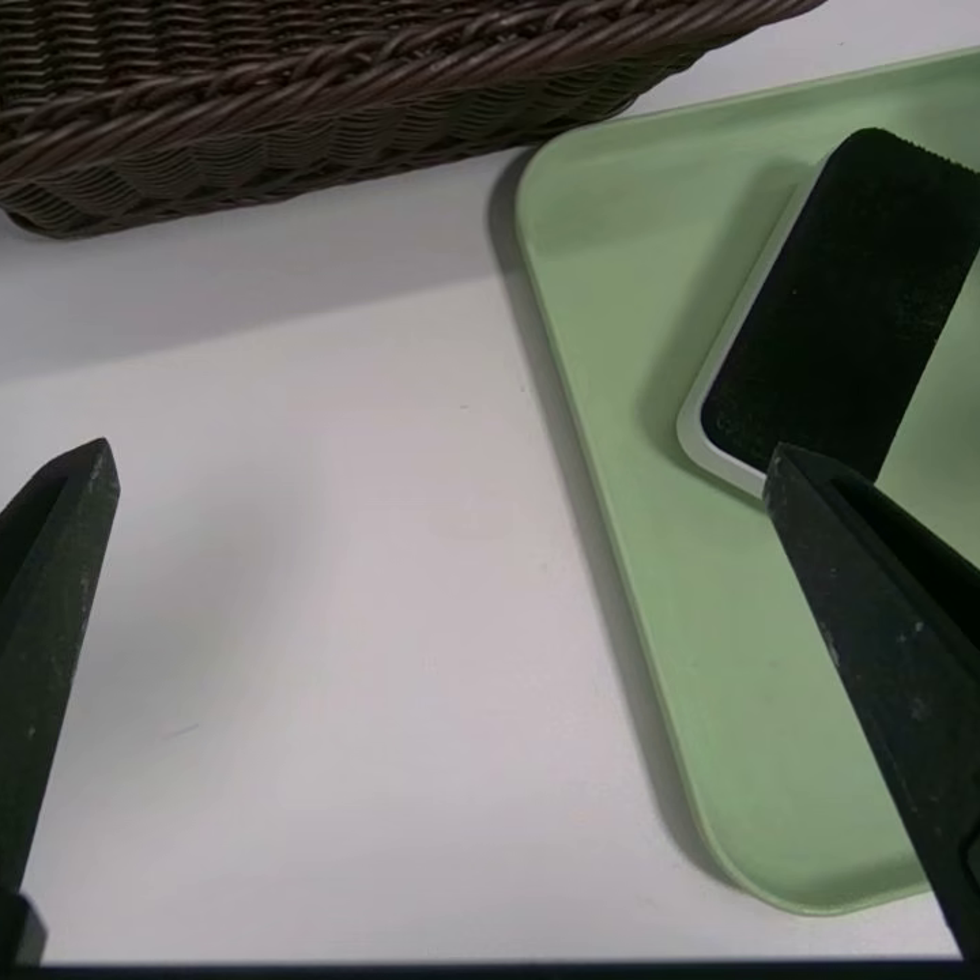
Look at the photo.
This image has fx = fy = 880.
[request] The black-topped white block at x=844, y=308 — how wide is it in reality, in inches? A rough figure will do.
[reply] 2
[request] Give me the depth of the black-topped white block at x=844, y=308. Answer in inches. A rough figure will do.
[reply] 11
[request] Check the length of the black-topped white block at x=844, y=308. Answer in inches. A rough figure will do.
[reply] 5
